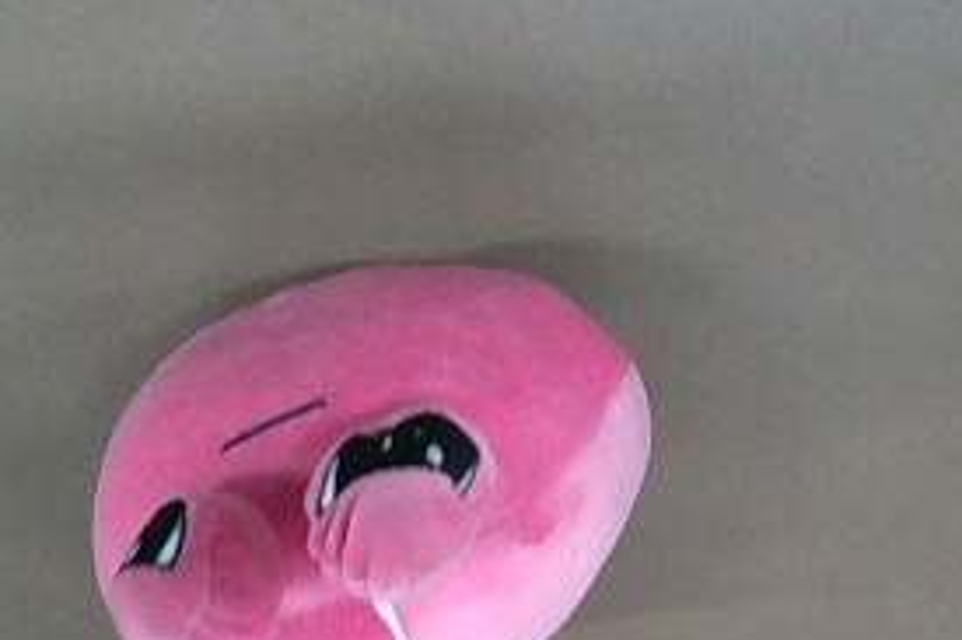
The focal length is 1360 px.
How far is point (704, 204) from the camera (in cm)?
50.5
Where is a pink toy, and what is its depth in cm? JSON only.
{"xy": [365, 487], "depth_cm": 33.9}
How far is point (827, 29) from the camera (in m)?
0.486
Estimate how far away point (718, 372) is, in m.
0.524
